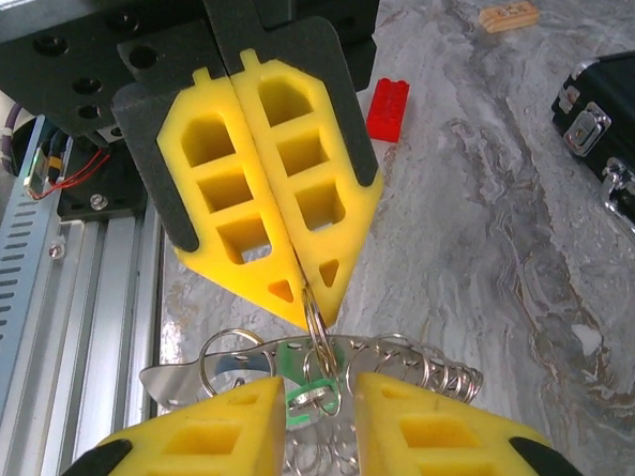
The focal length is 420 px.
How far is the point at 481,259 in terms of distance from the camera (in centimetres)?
32.0

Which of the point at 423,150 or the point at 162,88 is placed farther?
the point at 423,150

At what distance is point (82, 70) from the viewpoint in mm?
99

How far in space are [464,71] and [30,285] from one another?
45.1cm

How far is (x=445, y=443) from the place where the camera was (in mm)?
72

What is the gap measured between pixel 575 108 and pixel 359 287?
0.242m

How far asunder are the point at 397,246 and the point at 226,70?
25.4 cm

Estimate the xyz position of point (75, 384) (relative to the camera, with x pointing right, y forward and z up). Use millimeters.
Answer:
(-160, 274, -97)

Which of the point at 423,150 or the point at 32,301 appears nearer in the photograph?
the point at 32,301

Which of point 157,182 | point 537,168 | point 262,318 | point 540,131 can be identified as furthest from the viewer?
point 540,131

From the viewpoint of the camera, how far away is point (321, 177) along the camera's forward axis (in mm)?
96

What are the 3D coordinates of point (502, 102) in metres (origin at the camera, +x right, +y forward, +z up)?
(0.186, 0.417, 0.137)

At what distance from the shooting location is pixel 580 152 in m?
0.354

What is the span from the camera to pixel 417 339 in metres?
0.287

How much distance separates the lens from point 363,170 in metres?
0.098

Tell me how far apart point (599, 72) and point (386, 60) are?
0.204 m

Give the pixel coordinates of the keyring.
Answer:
[317, 322]

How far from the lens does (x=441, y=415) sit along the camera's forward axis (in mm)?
71
